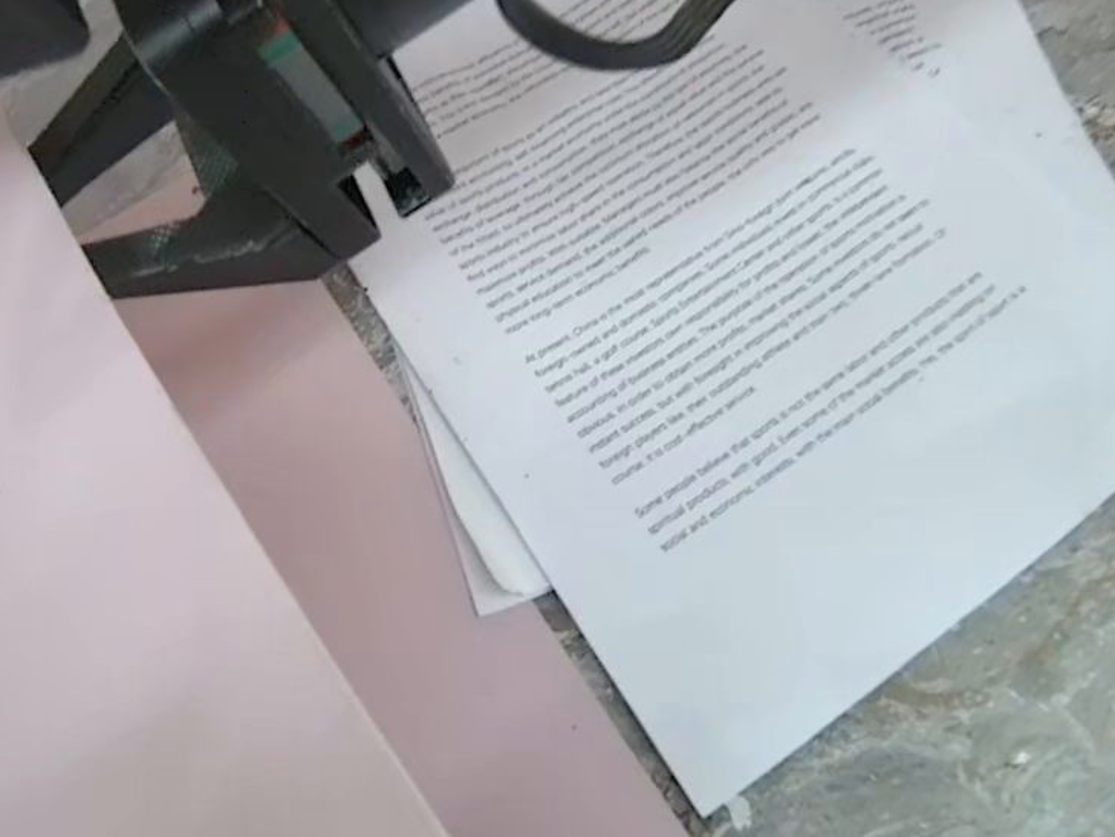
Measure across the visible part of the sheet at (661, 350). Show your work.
Physical size ≈ 21.3 cm
Opposite edges: (491, 486), (961, 112)
Size in the image = √((961 − 491)² + (486 − 112)²) = 601 px
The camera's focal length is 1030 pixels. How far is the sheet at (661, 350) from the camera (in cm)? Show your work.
Distance from the camera = focal length × physical size / size in the image = 1030 × 21.3 / 601 = 36.5 cm
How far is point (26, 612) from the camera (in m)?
0.17
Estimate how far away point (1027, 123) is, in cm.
36.7
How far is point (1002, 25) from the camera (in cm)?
39.3
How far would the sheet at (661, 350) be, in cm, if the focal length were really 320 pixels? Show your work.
Distance from the camera = focal length × physical size / size in the image = 320 × 21.3 / 601 = 11.3 cm
